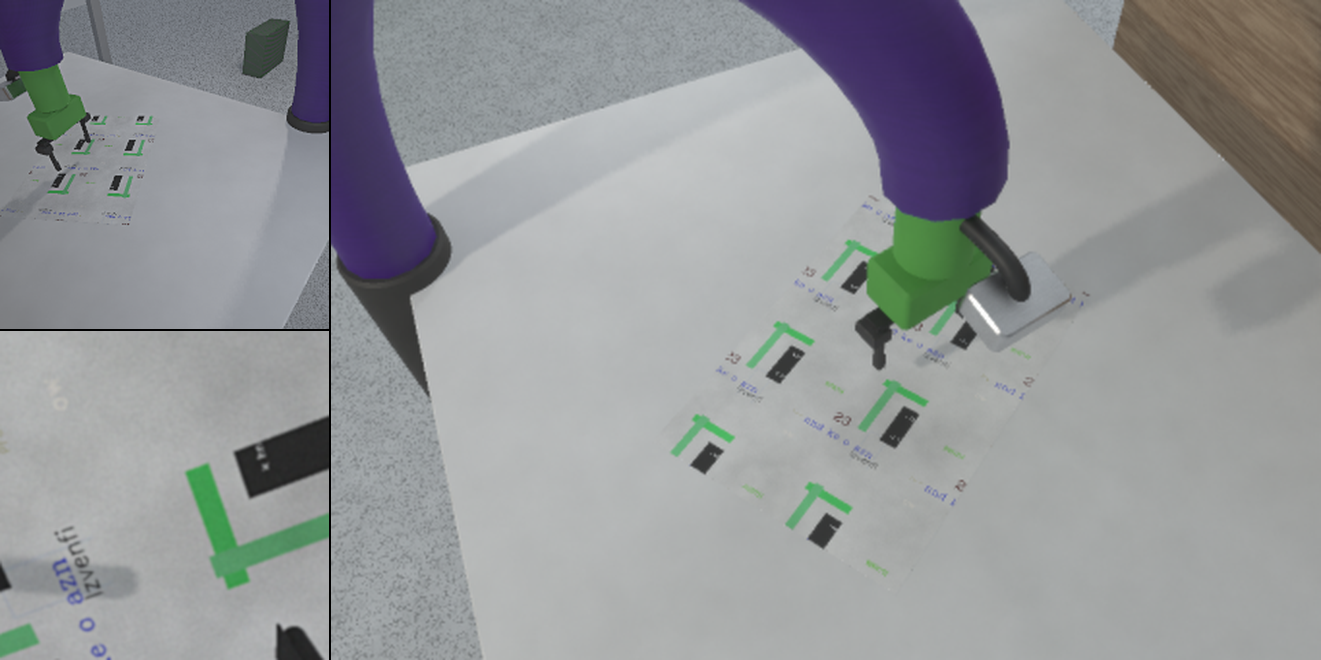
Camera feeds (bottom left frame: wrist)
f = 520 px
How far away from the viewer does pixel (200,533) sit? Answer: 14.3 centimeters.
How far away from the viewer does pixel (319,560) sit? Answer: 15.0 centimeters.
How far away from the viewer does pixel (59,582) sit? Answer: 14.2 centimeters.
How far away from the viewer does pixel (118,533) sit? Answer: 13.9 centimeters.
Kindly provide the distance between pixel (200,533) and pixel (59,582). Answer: 4.1 centimeters.
